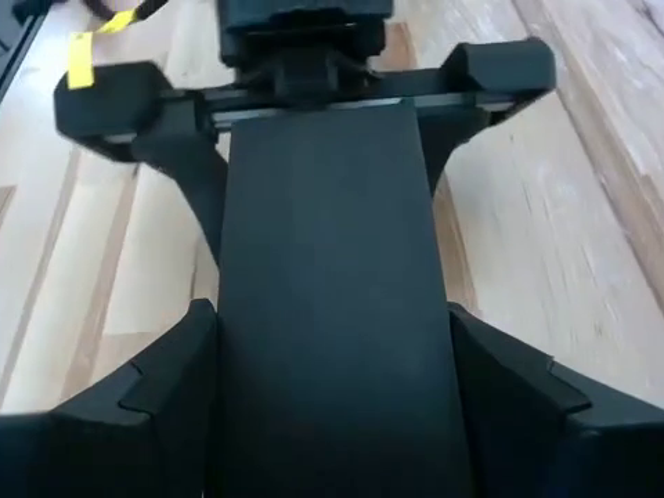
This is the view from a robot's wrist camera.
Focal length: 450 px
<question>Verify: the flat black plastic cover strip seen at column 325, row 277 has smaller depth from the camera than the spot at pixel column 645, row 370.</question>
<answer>Yes.</answer>
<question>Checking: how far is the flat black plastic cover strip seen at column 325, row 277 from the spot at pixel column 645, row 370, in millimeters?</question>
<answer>149 mm.</answer>
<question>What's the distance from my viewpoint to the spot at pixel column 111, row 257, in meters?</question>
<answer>0.230 m.</answer>
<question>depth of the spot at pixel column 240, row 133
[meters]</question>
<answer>0.120 m.</answer>
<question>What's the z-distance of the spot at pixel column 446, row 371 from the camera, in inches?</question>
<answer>3.6 in.</answer>
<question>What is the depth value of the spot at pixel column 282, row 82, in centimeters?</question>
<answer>15.7 cm.</answer>
